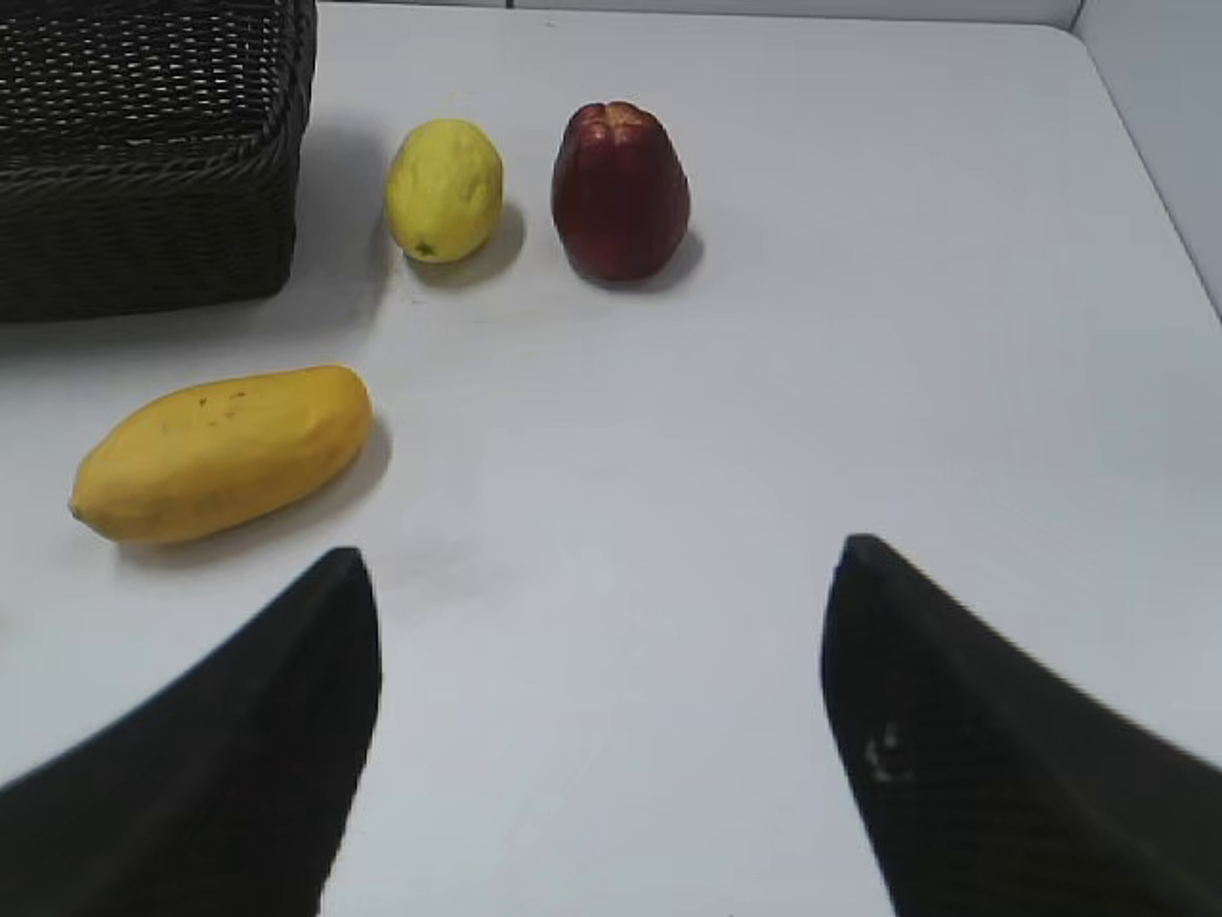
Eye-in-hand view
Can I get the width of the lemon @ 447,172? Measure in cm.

About 5.7 cm.

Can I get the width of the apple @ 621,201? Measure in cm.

About 6.9 cm.

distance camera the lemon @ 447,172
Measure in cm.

About 46.6 cm.

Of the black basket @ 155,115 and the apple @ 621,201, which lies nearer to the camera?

The apple.

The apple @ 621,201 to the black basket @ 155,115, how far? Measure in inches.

About 11.3 in.

